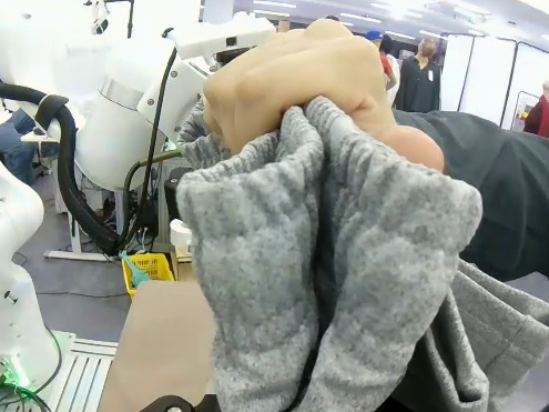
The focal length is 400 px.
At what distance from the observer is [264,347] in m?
0.079

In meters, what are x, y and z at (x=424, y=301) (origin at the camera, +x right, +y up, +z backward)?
(0.026, -0.016, -0.065)

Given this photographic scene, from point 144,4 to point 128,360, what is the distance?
353.0cm

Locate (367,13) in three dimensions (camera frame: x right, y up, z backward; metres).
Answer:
(1.507, 3.181, -5.999)

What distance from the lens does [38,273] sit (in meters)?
2.253

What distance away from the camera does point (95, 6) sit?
2099 mm

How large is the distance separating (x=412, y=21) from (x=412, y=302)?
22.786ft

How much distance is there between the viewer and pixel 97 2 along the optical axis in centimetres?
210.2

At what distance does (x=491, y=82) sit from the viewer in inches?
186.56

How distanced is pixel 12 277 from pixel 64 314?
160.2 centimetres

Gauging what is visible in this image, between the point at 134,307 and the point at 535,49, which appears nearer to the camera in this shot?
the point at 134,307

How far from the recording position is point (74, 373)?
73.4 centimetres

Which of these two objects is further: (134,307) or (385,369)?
(134,307)

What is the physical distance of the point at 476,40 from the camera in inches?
197.26

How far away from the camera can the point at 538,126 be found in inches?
133.90

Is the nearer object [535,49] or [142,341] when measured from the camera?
[142,341]

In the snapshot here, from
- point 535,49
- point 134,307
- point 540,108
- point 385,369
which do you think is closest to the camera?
point 385,369

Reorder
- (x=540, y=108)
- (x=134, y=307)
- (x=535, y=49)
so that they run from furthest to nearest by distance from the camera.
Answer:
(x=535, y=49) → (x=540, y=108) → (x=134, y=307)

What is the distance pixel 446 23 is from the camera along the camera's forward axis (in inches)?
221.63

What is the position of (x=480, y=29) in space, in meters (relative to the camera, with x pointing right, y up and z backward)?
(3.119, 2.759, -5.192)

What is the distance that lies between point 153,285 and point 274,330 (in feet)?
2.758

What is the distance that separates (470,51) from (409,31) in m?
1.368

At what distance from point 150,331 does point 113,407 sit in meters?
0.195
